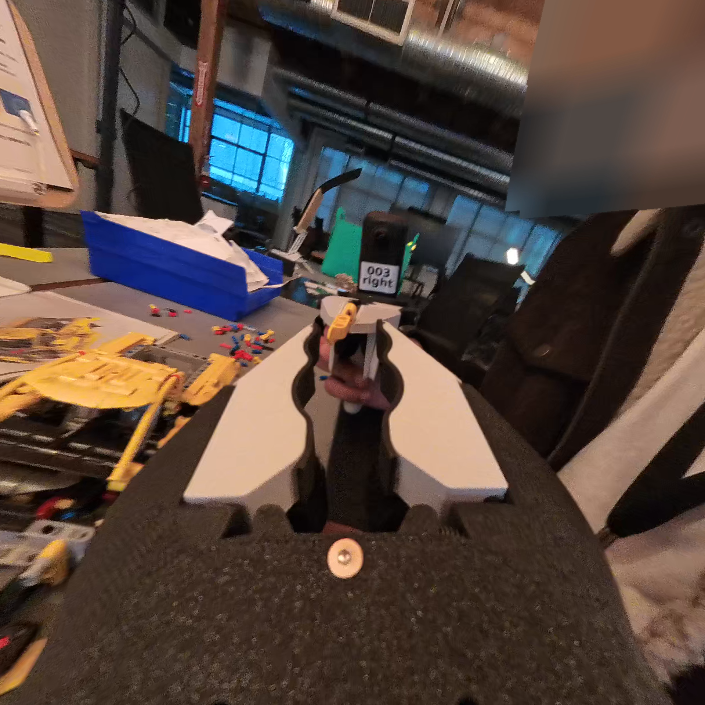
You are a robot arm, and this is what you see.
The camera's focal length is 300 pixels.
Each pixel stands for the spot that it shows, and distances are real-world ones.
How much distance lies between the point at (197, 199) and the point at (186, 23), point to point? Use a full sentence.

A string stretched from the point at (197, 199) to the point at (186, 23) would measure 4.91 m.

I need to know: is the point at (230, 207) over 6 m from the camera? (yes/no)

No.

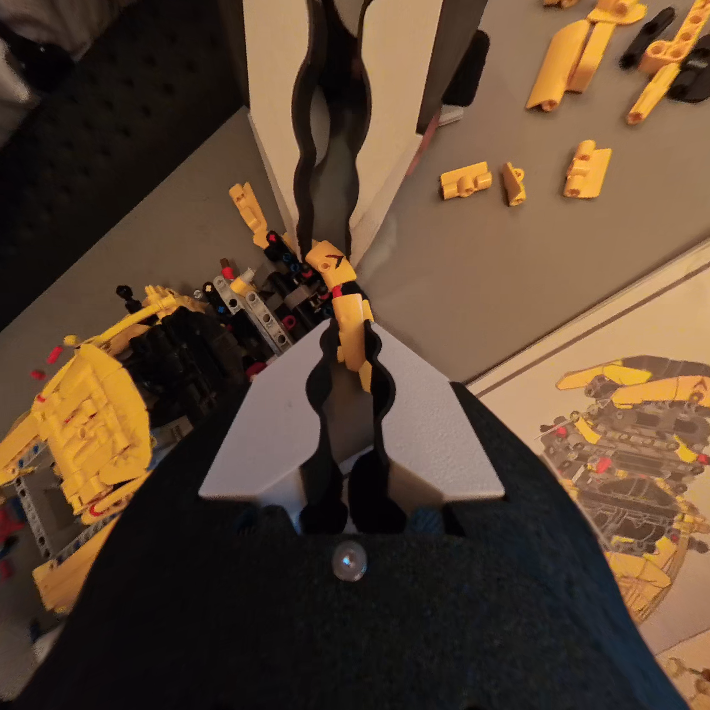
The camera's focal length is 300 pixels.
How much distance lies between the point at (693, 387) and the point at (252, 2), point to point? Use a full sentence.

A string stretched from the point at (693, 387) to the point at (252, 2) would measure 0.23 m.

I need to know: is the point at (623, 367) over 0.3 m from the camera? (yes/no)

No.

